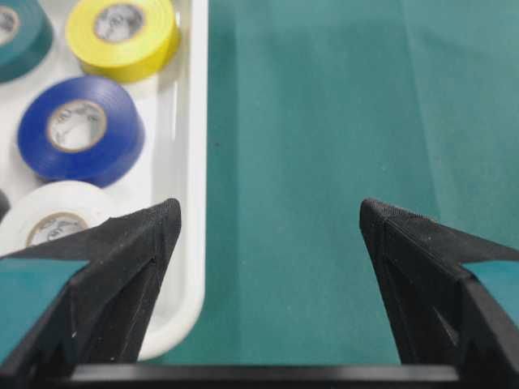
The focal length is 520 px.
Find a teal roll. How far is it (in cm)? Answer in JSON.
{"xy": [26, 28], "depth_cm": 35.1}
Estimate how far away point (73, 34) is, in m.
0.344
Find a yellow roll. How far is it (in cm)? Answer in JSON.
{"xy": [123, 40], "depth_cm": 33.9}
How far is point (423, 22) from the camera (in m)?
0.353
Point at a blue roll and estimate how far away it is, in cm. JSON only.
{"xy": [82, 131], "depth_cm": 33.4}
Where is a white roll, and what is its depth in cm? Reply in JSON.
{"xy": [62, 208], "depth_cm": 29.1}
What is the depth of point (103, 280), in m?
0.113
